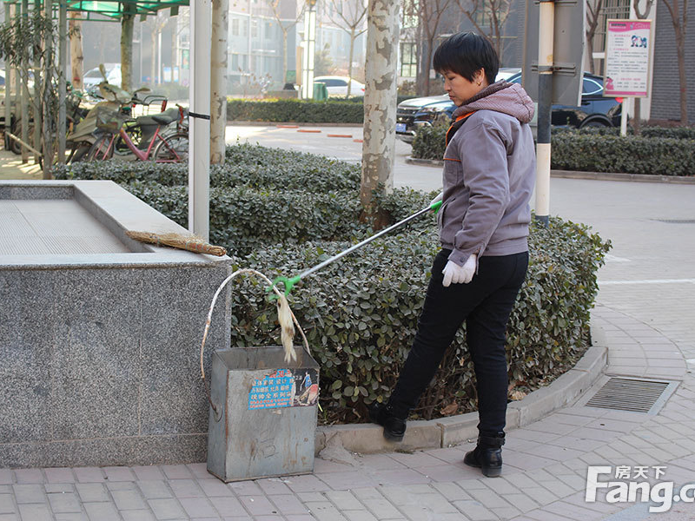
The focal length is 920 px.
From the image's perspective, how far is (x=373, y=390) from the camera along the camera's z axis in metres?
4.31

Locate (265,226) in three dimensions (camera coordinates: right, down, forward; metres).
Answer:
(-0.65, -0.27, 7.31)

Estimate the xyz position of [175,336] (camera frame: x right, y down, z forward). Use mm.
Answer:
(-699, 310, 3754)

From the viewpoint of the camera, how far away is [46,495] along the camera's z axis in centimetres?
349

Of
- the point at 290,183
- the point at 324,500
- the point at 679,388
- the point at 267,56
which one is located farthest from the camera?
the point at 267,56

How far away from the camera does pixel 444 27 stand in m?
41.7

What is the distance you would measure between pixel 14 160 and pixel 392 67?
35.3 ft

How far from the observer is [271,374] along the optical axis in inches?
144

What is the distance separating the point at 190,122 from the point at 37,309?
4.26ft

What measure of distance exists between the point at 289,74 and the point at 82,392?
5897 cm

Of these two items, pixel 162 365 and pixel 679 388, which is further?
pixel 679 388

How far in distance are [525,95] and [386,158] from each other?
157 inches

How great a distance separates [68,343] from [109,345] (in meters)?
0.16

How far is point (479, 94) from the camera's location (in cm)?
375

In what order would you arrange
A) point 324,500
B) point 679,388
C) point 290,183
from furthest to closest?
point 290,183 > point 679,388 > point 324,500

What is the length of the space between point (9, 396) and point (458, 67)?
2206 mm

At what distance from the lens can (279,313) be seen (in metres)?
3.68

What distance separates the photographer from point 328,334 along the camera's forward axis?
4.11m

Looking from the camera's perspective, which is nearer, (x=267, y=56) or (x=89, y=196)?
(x=89, y=196)

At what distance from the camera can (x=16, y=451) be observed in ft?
12.0

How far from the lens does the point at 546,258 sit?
5.29m

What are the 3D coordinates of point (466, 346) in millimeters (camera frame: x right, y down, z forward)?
(579, 418, 4477)

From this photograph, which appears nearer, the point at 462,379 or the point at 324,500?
the point at 324,500
